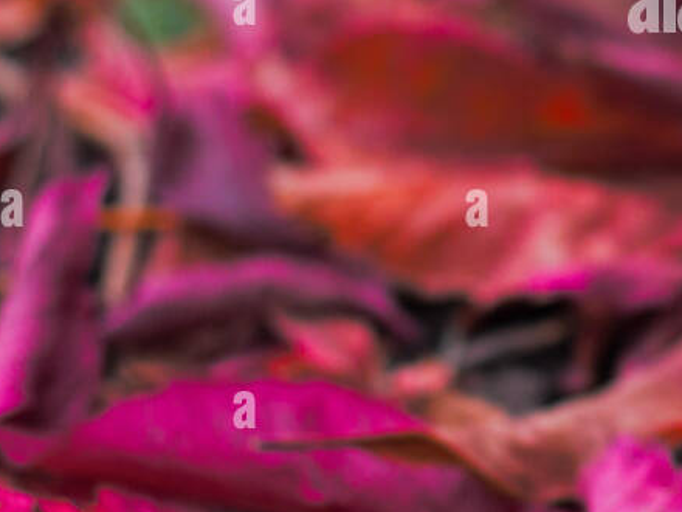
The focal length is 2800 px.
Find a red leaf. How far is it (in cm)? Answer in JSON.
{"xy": [44, 318], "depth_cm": 70.8}
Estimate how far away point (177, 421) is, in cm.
63.8
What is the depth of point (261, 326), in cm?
75.8
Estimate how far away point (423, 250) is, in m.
0.747
